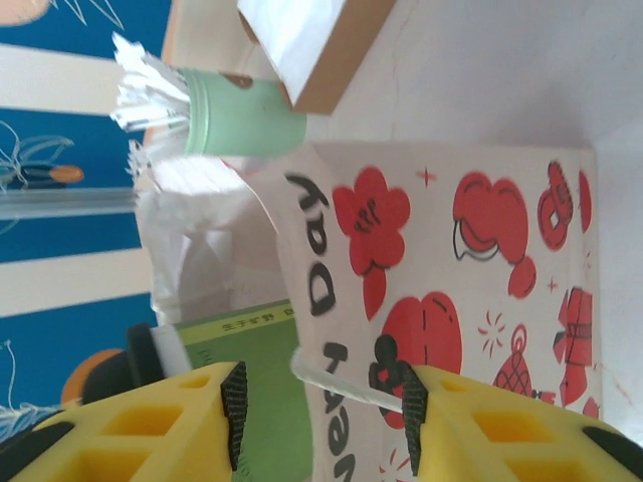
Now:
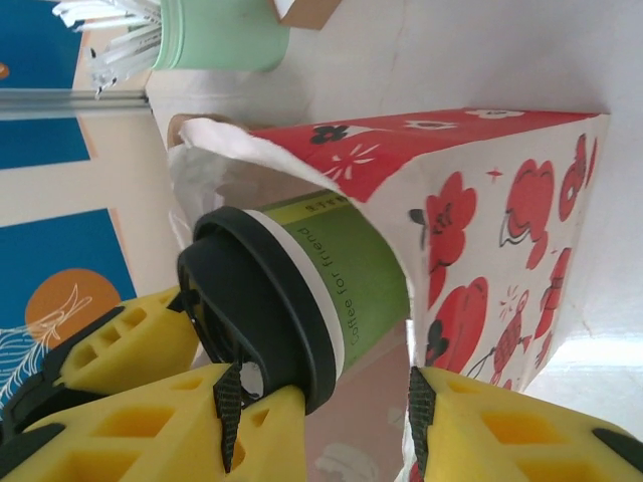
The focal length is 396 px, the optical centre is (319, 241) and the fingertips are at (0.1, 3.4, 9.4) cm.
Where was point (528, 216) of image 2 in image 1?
[493, 232]
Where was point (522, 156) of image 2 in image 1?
[464, 165]
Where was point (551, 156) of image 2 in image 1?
[509, 173]
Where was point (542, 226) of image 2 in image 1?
[519, 248]
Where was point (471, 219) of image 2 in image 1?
[407, 221]
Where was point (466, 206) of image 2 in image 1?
[397, 206]
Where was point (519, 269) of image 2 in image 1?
[498, 293]
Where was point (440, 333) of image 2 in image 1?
[394, 353]
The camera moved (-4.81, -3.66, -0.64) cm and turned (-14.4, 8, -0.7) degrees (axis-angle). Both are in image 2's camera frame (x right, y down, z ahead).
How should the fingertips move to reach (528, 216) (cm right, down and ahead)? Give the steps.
In image 1: (493, 232)
Lens distortion: small
With the camera's turn undone = (493, 232) rotated by (14.4, -8, 0.7) degrees = (436, 134)
Shift in x = 436 - 528 = -92 px
Pixels from centre = 436 - 319 = 117 px
Depth = (focal length · move right - pixels from centre · move ahead) / shift = (396 · (-4.81) - 117 · (-0.64)) / (-92) = (-1904.76 - (-74.88)) / (-92) = -1829.88 / (-92) = 19.9 cm
Right of the camera = (x - centre x) · depth / focal length = (528 - 319) · 19.9 / 396 = 10.5 cm
Down from the camera = (y - centre y) · depth / focal length = (216 - 241) · 19.9 / 396 = -1.3 cm
From the fingertips = (right, down, depth) - fingertips = (10.5, -1.3, 19.9) - (0.1, 3.4, 9.4) = (10.4, -4.7, 10.5) cm
If I closed now, would that point be between the fingertips? no
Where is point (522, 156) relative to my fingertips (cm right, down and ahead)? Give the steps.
In image 1: (464, 165)
Lens distortion: small
With the camera's turn undone = (464, 165) rotated by (14.4, -8, 0.7) degrees = (414, 61)
Shift in x = 414 - 522 = -108 px
Pixels from centre = 414 - 319 = 95 px
Depth = (focal length · move right - pixels from centre · move ahead) / shift = (396 · (-4.81) - 95 · (-0.64)) / (-108) = (-1904.76 - (-60.8)) / (-108) = -1843.96 / (-108) = 17.1 cm
Right of the camera = (x - centre x) · depth / focal length = (522 - 319) · 17.1 / 396 = 8.8 cm
Down from the camera = (y - centre y) · depth / focal length = (156 - 241) · 17.1 / 396 = -3.7 cm
From the fingertips = (right, down, depth) - fingertips = (8.8, -3.7, 17.1) - (0.1, 3.4, 9.4) = (8.7, -7.1, 7.7) cm
If I closed now, would that point be between the fingertips? no
